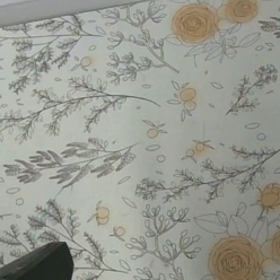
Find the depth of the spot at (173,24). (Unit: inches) 16.7 in.
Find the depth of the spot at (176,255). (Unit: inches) 13.8 in.
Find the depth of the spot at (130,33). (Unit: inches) 17.0 in.
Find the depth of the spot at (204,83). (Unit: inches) 15.6 in.
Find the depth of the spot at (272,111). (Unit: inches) 14.7 in.
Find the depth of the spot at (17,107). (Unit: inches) 16.9 in.
